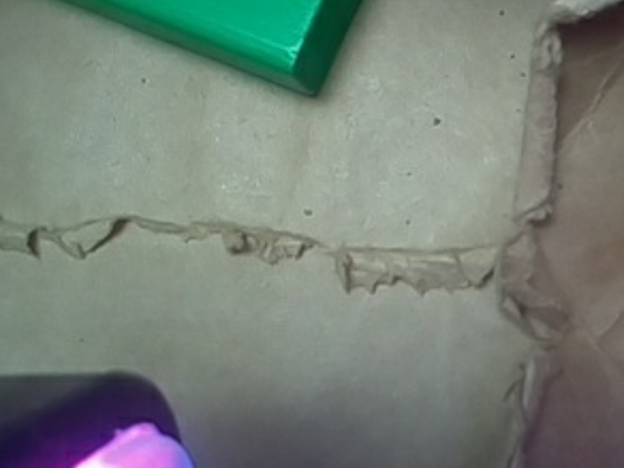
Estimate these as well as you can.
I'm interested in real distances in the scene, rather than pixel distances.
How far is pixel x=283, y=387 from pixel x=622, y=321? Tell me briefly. Roughly 2.1 inches.
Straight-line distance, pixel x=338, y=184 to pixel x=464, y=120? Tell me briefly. Estimated: 0.9 inches.
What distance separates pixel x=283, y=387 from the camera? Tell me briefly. Roughly 4.5 inches.
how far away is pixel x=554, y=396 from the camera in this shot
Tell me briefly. Around 4.2 inches.
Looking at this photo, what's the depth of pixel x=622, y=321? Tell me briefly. It's 4.1 inches away.
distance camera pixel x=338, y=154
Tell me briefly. Roughly 4.5 inches.
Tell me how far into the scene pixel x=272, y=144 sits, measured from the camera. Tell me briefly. Pixel x=272, y=144 sits about 4.6 inches away.
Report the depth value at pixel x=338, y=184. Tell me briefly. It's 4.5 inches away.
